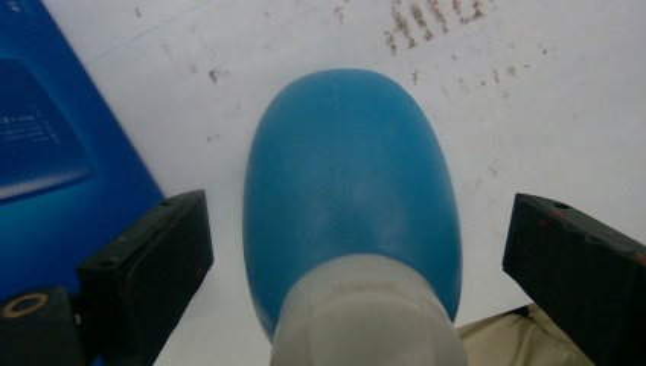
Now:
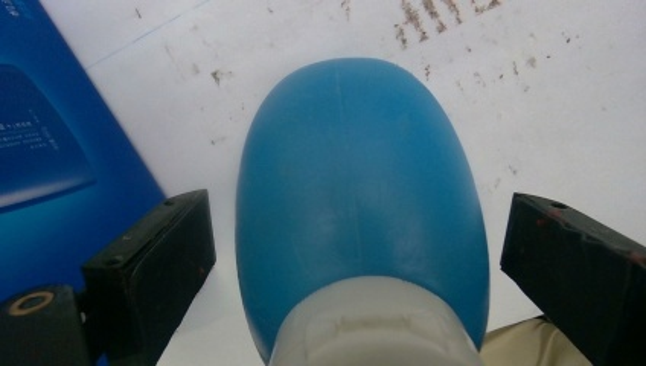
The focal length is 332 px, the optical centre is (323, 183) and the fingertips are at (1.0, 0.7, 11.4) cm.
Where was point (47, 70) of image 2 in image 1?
[48, 65]
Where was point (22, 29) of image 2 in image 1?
[23, 25]
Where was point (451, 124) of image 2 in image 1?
[434, 131]
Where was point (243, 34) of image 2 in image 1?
[240, 35]
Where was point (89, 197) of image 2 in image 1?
[88, 191]
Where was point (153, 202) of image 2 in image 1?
[150, 198]
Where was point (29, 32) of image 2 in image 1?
[30, 28]
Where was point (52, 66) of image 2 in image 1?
[52, 61]
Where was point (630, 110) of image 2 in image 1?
[599, 118]
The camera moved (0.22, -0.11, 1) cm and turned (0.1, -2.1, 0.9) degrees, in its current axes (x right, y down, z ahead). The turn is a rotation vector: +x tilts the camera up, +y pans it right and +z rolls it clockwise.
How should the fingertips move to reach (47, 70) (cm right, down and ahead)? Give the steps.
Same point in image 1: (48, 65)
Lens distortion: small
Without the rotation = (48, 65) rotated by (-0.1, 2.1, -0.9) degrees = (66, 73)
Parallax in x = 66 - 47 = 19 px
Pixels from centre = 66 - 323 = -257 px
Depth = (focal length · move right - pixels from centre · move ahead) / parallax = (332 · 0.22 - (-257) · 1) / 19 = (73.04 - (-257)) / 19 = 330.04 / 19 = 17.4 cm
Right of the camera ≈ -14.6 cm
Down from the camera ≈ -6.0 cm
From the fingertips = (right, down, depth) - fingertips = (-14.6, -6.0, 17.4) - (1.0, 0.7, 11.4) = (-15.6, -6.7, 6.0) cm
Is that point where the fingertips would close? no
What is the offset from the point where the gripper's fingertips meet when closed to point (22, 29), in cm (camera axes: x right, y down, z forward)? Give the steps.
Same point in image 1: (23, 25)
Lens distortion: small
Without the rotation = (23, 25) rotated by (-0.1, 2.1, -0.9) degrees = (42, 35)
Parallax in x = 42 - 22 = 20 px
Pixels from centre = 42 - 323 = -281 px
Depth = (focal length · move right - pixels from centre · move ahead) / parallax = (332 · 0.22 - (-281) · 1) / 20 = (73.04 - (-281)) / 20 = 354.04 / 20 = 17.7 cm
Right of the camera ≈ -16.2 cm
Down from the camera ≈ -8.3 cm
From the fingertips = (right, down, depth) - fingertips = (-16.2, -8.3, 17.7) - (1.0, 0.7, 11.4) = (-17.2, -9.0, 6.3) cm
Is that point where the fingertips would close? no
